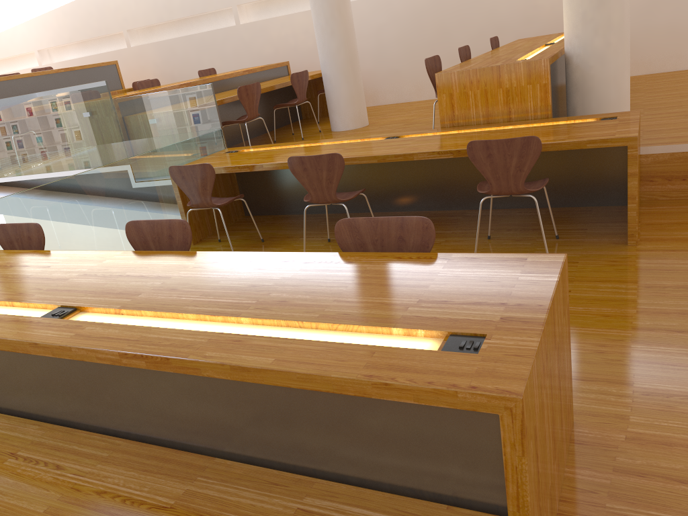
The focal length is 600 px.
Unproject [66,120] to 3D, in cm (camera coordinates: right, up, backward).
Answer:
(-263, 130, -565)

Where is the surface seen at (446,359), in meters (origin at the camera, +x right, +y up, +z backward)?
(0.23, -0.23, -1.34)

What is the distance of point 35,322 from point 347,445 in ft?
3.90

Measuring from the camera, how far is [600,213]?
3826 millimetres

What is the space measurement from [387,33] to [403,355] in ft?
23.7

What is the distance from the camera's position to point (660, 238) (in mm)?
3296

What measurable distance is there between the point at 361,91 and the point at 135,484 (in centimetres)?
552

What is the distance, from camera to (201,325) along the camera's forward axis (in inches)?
70.5

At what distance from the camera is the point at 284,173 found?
4.93m

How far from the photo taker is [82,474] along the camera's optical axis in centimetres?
168

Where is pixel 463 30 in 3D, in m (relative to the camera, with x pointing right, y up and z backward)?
(1.49, 2.84, -7.44)

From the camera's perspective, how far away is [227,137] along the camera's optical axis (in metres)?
6.81

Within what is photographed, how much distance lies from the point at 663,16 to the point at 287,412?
6887mm

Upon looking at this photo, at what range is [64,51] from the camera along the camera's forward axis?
35.0 feet

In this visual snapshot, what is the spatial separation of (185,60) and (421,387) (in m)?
9.18

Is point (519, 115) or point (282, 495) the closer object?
point (282, 495)

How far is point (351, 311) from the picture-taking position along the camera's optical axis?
1.66m

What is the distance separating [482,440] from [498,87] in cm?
323

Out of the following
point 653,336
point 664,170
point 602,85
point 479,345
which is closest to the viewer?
point 479,345

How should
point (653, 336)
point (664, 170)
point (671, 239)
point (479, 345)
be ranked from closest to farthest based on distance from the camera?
point (479, 345)
point (653, 336)
point (671, 239)
point (664, 170)

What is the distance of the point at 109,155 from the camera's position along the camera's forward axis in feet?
18.5

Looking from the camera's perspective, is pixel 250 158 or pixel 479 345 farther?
pixel 250 158

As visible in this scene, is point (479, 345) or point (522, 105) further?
point (522, 105)
